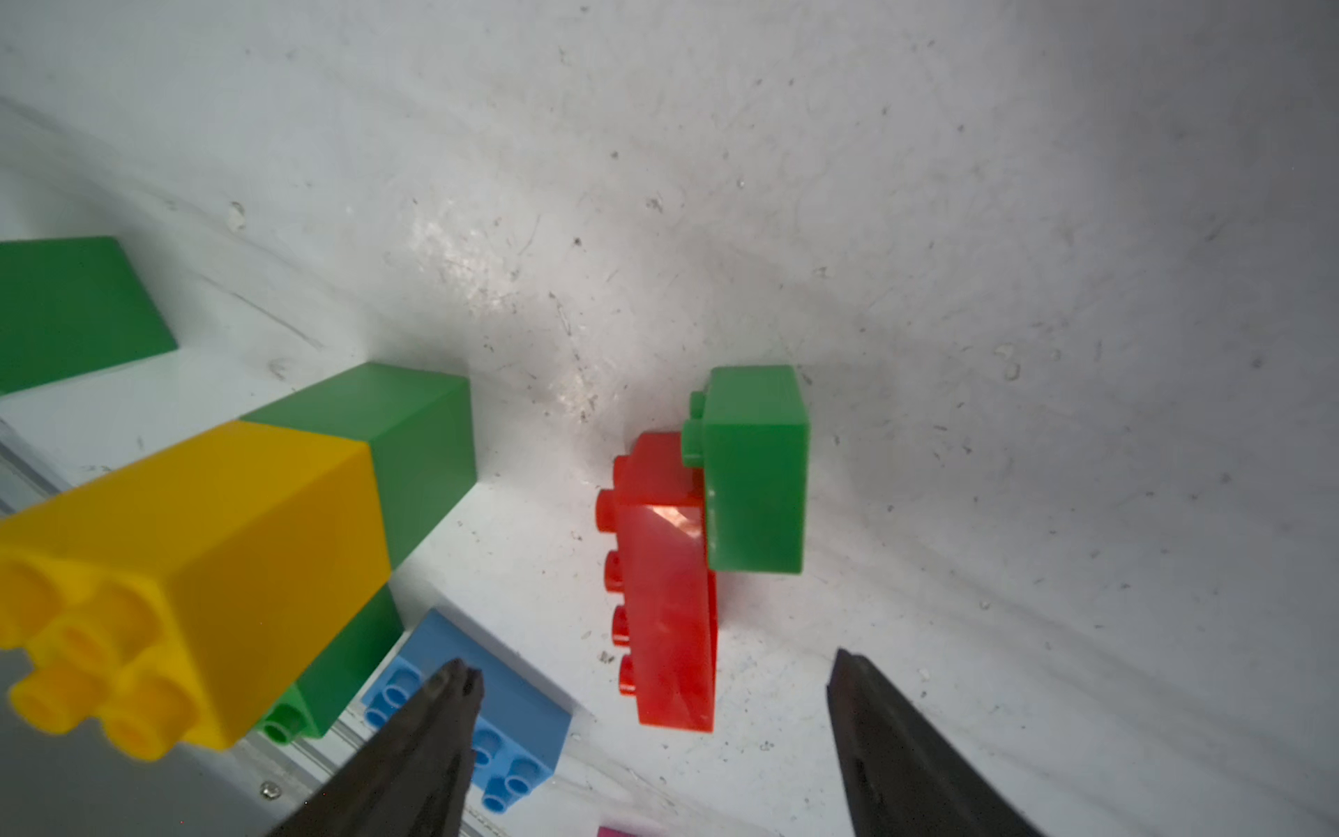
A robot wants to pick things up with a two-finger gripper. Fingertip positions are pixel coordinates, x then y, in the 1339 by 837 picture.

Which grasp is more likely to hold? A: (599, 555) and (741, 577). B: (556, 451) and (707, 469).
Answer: A

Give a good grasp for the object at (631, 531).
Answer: [[584, 520], [833, 540]]

